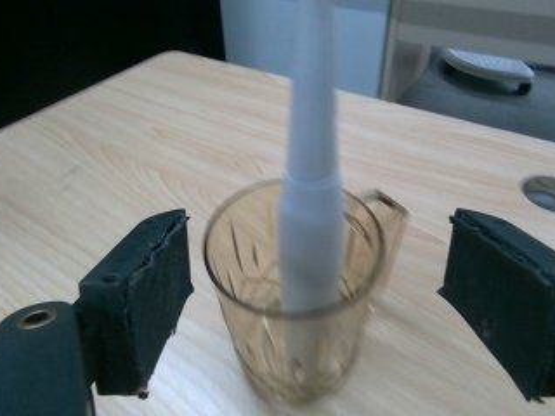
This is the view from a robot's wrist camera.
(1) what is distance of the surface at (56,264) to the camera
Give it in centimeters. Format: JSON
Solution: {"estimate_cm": 29.1}
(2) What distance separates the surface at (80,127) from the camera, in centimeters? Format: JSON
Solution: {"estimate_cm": 44.2}
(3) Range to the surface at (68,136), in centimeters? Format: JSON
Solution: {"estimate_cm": 42.9}
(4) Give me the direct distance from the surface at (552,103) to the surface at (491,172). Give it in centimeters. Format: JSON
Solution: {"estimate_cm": 144.6}
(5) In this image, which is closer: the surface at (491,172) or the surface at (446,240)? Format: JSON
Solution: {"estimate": "surface at (446,240)"}
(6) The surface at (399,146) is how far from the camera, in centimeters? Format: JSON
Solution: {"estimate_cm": 37.6}
